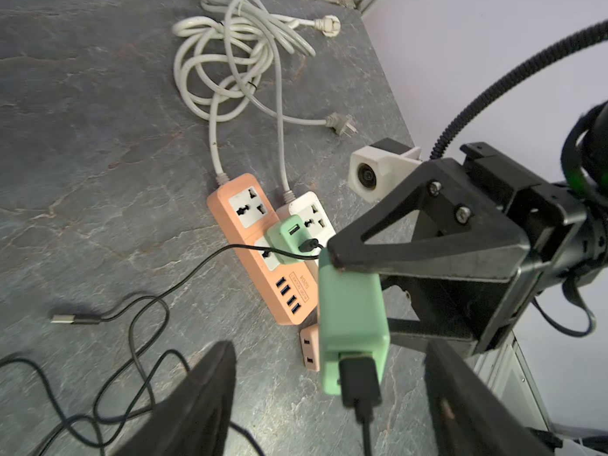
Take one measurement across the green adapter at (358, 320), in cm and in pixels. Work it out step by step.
True size ≈ 2.5 cm
Opposite edges: (318, 322), (386, 320)
Size in pixels = sqrt((386 - 318)^2 + (322 - 320)^2) = 68 px
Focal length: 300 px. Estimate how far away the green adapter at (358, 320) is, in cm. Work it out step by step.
Depth = focal length * true size / size in pixels = 300 * 2.5 / 68 = 11.0 cm
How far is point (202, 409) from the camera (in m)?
0.073
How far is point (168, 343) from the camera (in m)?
0.260
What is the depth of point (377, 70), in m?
0.627
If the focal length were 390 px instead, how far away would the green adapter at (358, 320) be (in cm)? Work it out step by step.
Depth = focal length * true size / size in pixels = 390 * 2.5 / 68 = 14.3 cm
